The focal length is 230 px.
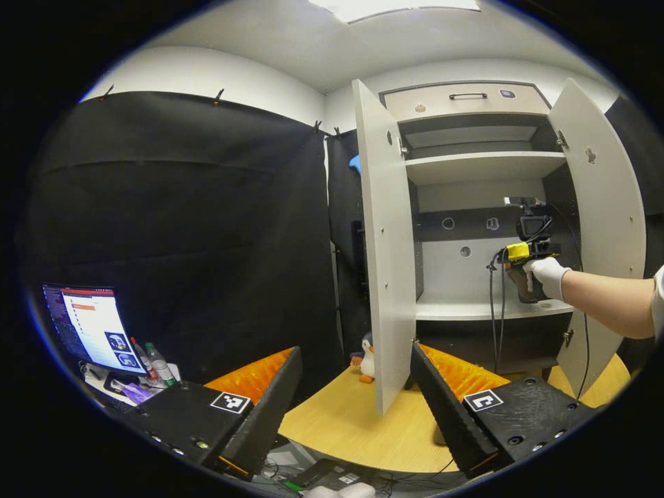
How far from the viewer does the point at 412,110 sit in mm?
531

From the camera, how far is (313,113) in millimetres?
1785

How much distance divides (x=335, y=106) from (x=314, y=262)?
1853 millimetres

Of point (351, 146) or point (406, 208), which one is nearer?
point (406, 208)

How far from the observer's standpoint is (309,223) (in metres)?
1.233

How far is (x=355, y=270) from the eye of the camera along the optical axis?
4.425 feet

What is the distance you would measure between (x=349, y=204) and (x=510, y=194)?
911mm

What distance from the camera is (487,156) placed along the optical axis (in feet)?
1.423

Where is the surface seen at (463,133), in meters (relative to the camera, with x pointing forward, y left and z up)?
(0.580, -0.450, 0.474)

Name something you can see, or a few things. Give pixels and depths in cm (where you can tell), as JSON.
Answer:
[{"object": "wooden table", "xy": [343, 432]}, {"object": "small penguin toy", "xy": [368, 360], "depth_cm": 75.8}, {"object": "shoe cabinet", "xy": [467, 111], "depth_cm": 43.8}]

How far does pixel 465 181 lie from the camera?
2.295 ft

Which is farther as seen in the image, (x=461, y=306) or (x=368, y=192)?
(x=461, y=306)

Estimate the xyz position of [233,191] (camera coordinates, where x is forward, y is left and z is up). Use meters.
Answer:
(0.886, 0.443, 0.285)

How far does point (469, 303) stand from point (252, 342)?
946 millimetres

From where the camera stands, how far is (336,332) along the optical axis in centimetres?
136.6

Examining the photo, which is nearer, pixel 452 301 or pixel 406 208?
pixel 406 208

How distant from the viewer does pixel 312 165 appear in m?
1.243

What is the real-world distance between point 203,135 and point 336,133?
913mm
